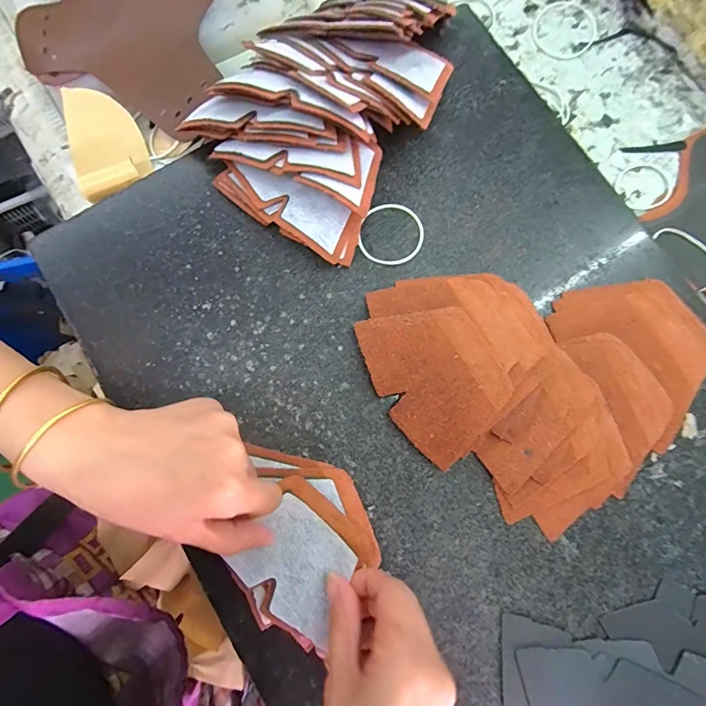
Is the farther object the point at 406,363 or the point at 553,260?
the point at 553,260

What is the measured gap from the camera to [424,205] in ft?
0.98

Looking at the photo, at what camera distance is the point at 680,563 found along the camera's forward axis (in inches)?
10.06

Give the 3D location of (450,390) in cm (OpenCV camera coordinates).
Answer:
(6.3, 2.4, 25.4)

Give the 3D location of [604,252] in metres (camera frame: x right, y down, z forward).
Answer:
(0.182, -0.073, 0.287)

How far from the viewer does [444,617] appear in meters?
0.25

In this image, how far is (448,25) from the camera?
31.9 centimetres

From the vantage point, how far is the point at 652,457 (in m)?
0.27

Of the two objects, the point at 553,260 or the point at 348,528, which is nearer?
the point at 348,528

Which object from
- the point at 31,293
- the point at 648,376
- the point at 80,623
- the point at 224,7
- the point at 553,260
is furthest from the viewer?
the point at 31,293

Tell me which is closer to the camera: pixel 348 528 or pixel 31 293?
pixel 348 528

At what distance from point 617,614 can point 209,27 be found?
516 millimetres

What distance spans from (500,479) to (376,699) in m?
0.14

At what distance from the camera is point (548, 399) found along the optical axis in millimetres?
258

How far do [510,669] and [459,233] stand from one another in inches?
11.41

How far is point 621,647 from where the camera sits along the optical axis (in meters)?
0.24

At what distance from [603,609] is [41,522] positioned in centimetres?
43.3

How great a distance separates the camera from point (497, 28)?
343 millimetres

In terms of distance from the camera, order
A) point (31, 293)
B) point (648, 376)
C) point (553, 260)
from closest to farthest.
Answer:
point (648, 376), point (553, 260), point (31, 293)

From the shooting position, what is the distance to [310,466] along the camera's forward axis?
0.864 feet

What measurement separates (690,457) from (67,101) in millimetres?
522

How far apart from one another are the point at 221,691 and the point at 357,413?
0.925ft

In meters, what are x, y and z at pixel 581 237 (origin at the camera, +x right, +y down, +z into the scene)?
(0.167, -0.085, 0.290)
